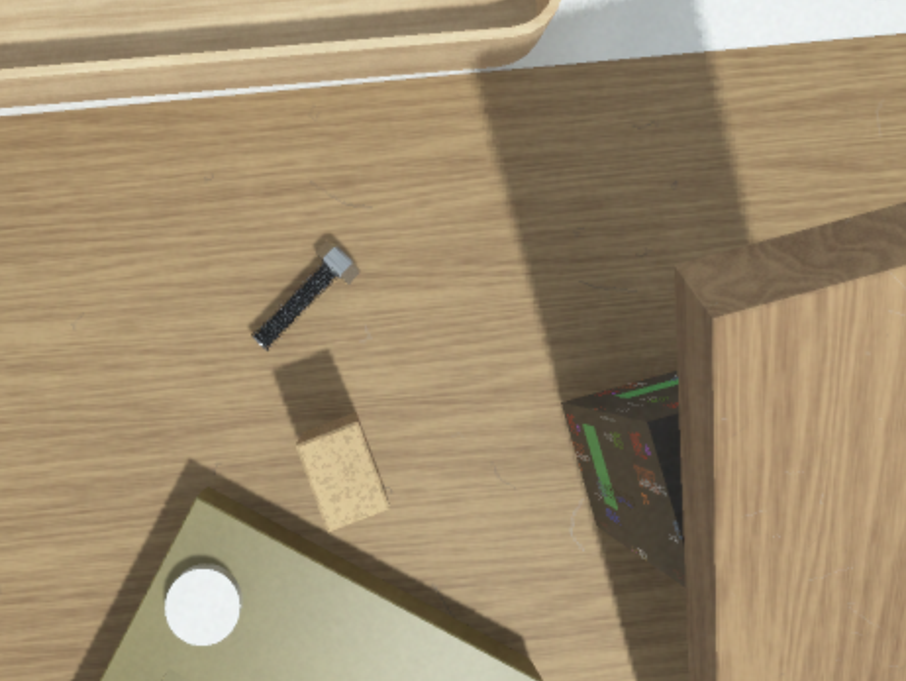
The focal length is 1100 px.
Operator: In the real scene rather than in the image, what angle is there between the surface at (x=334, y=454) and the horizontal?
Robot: 0°
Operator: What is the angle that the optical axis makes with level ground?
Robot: 85°
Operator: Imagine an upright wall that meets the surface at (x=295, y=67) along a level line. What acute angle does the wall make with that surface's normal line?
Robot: 90°
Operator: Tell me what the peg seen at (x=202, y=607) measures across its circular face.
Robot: 0.02 m
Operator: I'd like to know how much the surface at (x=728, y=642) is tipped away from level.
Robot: 41°
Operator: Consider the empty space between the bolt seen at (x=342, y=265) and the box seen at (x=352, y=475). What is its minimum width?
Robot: 0.03 m
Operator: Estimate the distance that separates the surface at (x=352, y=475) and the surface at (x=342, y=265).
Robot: 0.07 m
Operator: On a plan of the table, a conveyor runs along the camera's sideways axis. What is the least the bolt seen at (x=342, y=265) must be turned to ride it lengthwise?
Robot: 46°
